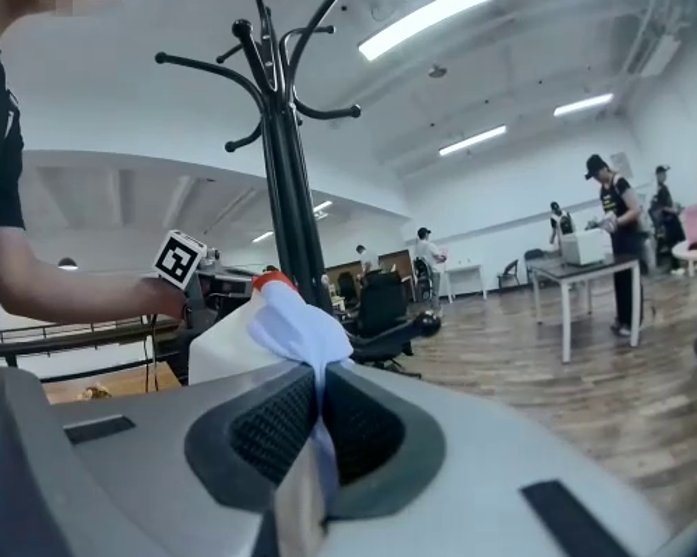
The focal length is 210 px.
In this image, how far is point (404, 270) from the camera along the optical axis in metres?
5.334

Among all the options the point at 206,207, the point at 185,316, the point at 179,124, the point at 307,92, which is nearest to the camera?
the point at 185,316

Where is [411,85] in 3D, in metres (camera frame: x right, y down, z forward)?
(0.961, -2.620, 2.226)

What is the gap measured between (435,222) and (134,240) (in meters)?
7.905

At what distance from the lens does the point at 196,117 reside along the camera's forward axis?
1198 mm

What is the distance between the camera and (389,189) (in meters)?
4.108

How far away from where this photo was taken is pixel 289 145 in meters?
0.233

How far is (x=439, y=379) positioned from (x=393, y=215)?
334.9 cm

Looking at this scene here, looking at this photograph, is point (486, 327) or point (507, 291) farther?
point (507, 291)

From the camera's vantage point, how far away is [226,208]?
4696 millimetres

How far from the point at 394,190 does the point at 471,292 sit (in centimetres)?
282.8

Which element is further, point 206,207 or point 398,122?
point 206,207

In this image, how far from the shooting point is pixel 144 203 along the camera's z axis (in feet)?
11.253

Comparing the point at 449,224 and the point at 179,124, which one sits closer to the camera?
the point at 179,124

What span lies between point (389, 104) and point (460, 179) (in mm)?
2469

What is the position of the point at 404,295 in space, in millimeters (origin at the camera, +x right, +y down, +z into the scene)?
(543, 165, 2047)

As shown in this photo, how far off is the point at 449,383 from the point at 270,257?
5.588 metres

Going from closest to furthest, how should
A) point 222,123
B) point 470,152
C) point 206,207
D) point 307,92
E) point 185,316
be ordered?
1. point 185,316
2. point 222,123
3. point 307,92
4. point 470,152
5. point 206,207

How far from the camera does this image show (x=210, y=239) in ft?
18.467

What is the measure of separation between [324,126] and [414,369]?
3421 millimetres

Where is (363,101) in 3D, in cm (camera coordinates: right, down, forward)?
(28.1, -242.4, 235.3)

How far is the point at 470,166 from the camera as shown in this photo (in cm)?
396.9

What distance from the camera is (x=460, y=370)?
1840 millimetres
